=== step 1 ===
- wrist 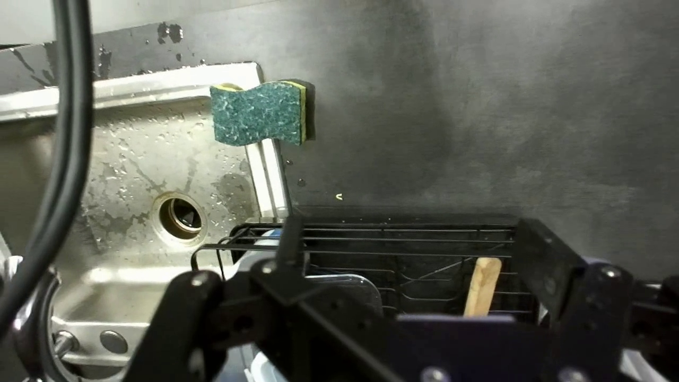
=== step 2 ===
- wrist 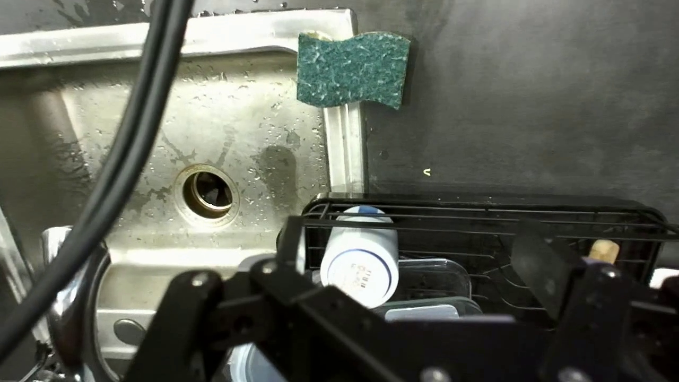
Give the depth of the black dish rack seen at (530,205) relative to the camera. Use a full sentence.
From the viewpoint of this photo, the black dish rack seen at (530,205) is 41.5 cm away.
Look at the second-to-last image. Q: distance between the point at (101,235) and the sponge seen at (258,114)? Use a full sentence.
Measured in 3D, the distance from the point at (101,235) to the sponge seen at (258,114) is 54.3 cm.
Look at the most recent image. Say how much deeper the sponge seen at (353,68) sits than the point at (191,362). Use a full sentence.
How much farther the sponge seen at (353,68) is than the point at (191,362) from the camera: 30.9 cm.
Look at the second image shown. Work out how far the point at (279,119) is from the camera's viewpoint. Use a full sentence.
Looking through the camera, the point at (279,119) is about 58.3 cm away.
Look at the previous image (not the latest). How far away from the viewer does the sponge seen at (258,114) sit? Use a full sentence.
The sponge seen at (258,114) sits 45.3 cm from the camera.
